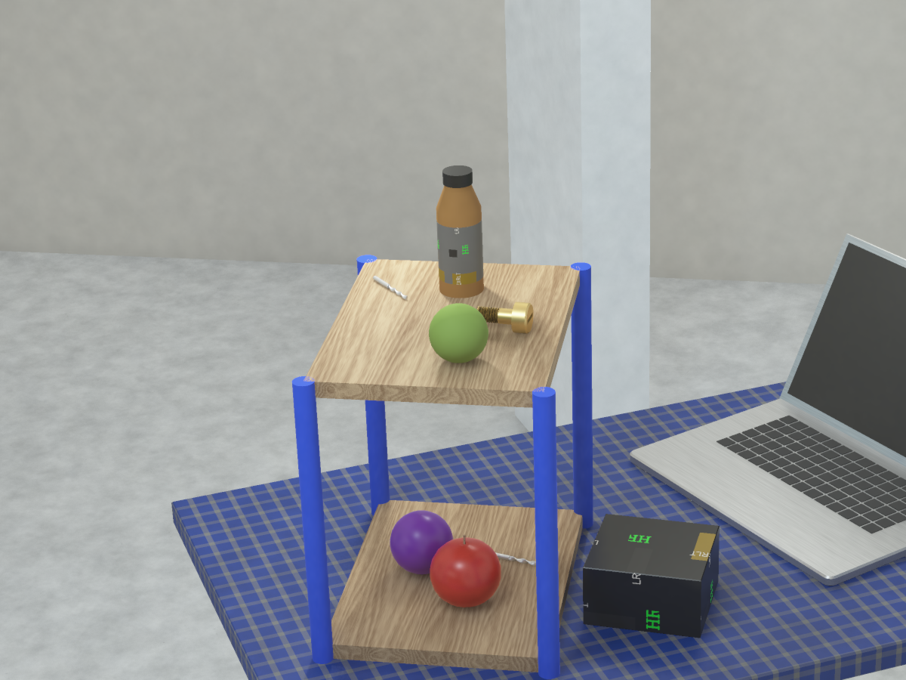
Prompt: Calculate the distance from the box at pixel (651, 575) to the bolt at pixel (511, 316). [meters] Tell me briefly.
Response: They're about 0.3 meters apart.

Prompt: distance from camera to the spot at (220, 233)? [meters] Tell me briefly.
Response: It's about 5.1 meters away.

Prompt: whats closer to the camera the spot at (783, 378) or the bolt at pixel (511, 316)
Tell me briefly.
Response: The bolt at pixel (511, 316) sits closer.

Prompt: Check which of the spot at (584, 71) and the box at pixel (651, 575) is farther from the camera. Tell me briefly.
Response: The spot at (584, 71), it's more distant.

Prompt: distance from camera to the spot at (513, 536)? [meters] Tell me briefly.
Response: Estimated at 2.4 meters.

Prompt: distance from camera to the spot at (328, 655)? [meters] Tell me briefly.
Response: Looks like 2.2 meters.

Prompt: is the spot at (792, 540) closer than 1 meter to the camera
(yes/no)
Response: no

